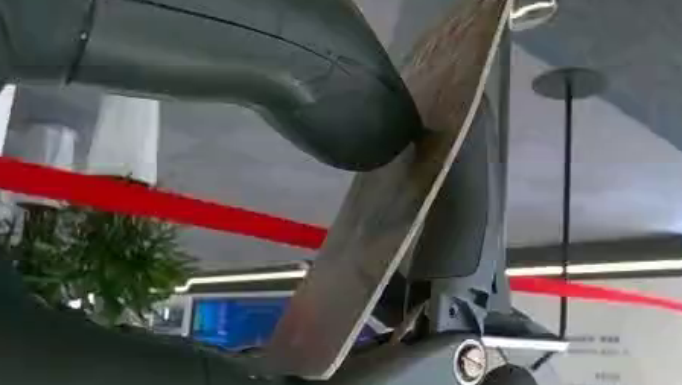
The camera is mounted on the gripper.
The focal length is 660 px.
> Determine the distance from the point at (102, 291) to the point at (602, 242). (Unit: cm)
approx. 434 centimetres
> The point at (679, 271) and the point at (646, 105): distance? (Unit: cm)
approx. 301 centimetres
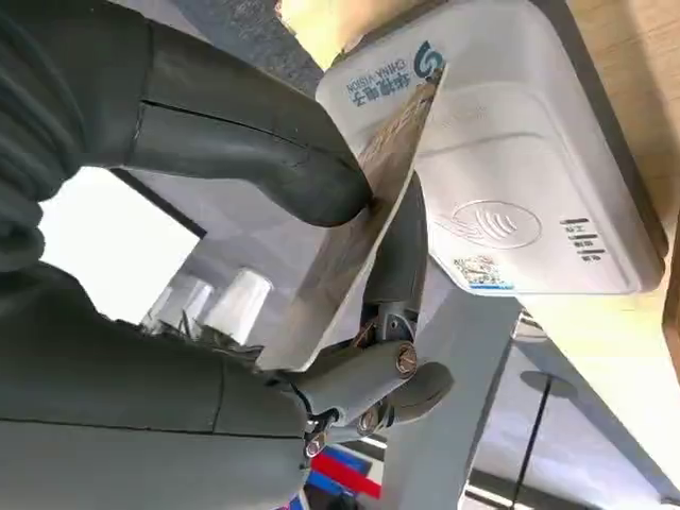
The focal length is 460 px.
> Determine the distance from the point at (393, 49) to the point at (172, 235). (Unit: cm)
approx. 299 centimetres
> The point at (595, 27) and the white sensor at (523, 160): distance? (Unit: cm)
approx. 4 centimetres
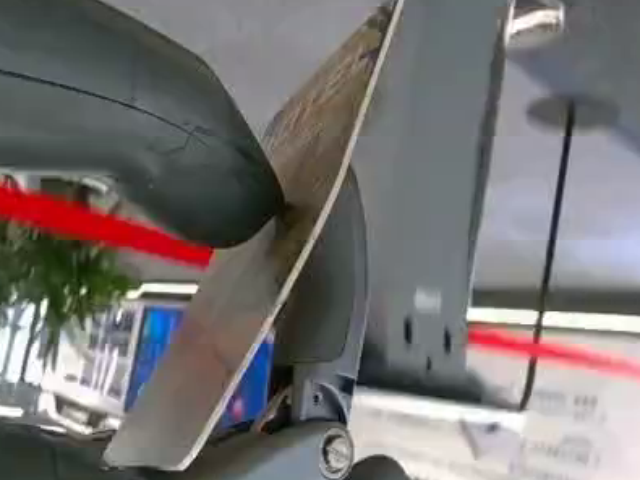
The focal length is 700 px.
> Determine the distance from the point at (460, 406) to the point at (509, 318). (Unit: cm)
approx. 461 centimetres
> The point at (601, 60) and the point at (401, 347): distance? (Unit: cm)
approx. 143 centimetres
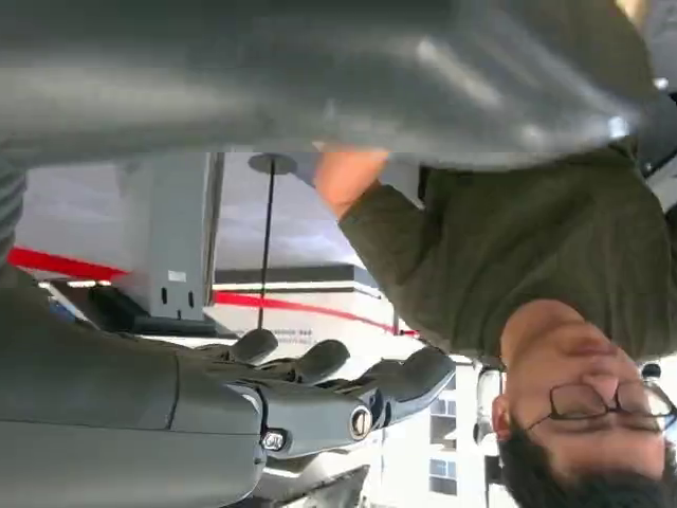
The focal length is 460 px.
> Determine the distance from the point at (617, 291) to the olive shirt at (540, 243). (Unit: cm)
approx. 13 centimetres
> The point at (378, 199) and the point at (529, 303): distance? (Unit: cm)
approx. 29 centimetres
